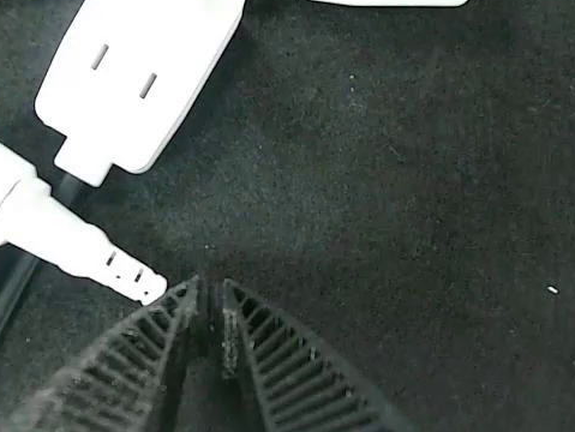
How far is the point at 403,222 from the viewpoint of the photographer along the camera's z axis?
5.81 inches

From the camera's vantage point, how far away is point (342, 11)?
14.9 centimetres

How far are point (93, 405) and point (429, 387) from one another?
0.090 metres

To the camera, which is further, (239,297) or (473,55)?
(473,55)

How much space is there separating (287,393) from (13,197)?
2.65 inches

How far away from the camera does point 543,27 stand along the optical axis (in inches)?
6.31

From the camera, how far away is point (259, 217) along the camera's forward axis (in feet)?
0.459

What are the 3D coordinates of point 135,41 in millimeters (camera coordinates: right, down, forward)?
(-32, -37, 114)

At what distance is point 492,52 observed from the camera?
0.157 m

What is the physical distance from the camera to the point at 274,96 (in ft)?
0.469

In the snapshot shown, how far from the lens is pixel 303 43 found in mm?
146

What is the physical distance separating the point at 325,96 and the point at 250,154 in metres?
0.026

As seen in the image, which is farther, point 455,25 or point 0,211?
point 455,25

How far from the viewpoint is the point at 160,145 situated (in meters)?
0.120

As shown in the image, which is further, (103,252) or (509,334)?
(509,334)

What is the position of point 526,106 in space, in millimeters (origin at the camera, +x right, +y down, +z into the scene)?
(66, -30, 157)

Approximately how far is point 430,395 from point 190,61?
0.337 ft

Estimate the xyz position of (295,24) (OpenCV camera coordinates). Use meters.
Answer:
(0.002, -0.050, 0.145)

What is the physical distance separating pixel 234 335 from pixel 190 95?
0.175 ft

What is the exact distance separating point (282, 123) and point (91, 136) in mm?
50

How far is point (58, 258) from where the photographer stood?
115mm
